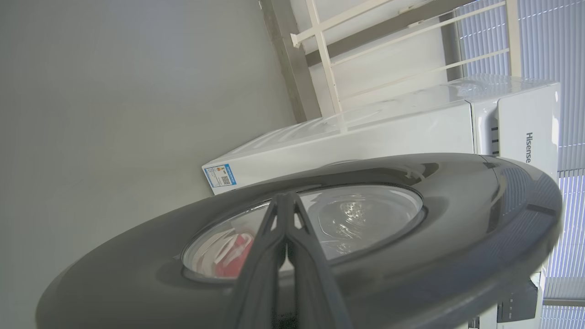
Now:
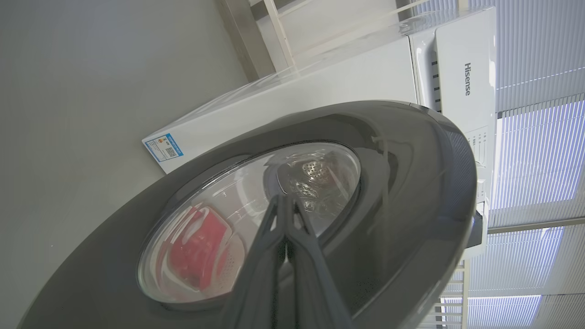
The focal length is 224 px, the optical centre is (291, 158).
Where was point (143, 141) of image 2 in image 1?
[203, 168]
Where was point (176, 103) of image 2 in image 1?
[234, 136]
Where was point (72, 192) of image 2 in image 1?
[142, 207]
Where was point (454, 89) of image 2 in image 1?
[515, 155]
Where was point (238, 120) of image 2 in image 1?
[294, 160]
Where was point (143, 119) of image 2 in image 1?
[206, 147]
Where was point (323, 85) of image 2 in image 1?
[380, 137]
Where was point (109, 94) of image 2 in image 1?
[184, 125]
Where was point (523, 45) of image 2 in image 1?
[580, 106]
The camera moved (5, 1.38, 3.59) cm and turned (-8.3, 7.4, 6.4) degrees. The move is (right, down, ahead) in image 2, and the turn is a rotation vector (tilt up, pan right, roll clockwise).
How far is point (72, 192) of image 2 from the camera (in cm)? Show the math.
Same point in image 1: (142, 207)
Lens distortion: too large to triangulate
Depth by eye ≈ 43.4 cm
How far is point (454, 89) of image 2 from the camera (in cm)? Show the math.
Same point in image 1: (515, 155)
Lens distortion: too large to triangulate
Depth by eye ≈ 34.7 cm
